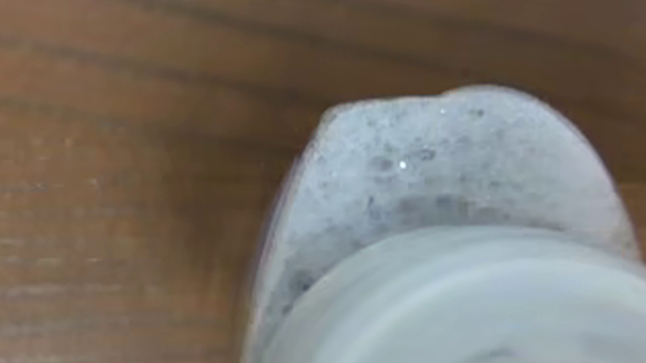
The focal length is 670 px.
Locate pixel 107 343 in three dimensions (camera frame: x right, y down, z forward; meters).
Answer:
(-0.056, 0.042, 0.165)

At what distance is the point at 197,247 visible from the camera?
6.75 inches

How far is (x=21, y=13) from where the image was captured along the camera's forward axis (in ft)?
0.563

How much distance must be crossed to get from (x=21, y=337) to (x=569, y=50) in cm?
16.4

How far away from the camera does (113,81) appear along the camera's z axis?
17.3 cm

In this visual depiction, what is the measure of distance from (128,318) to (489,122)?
0.350 ft

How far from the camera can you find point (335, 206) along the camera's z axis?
17.5 centimetres

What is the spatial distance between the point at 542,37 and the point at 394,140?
0.161ft

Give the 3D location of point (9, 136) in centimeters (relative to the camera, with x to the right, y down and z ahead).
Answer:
(-8.3, -1.2, 16.8)

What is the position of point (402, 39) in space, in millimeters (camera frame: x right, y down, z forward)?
(20, -37, 185)

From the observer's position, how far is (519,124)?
0.182 meters

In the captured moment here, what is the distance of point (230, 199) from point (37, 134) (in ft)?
0.178

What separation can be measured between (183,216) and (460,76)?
3.23 inches

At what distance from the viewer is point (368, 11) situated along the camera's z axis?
0.184m

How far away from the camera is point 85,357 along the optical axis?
164 millimetres

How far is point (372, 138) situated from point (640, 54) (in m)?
0.076

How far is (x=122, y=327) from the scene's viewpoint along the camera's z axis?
166 millimetres

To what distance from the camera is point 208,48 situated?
178 mm
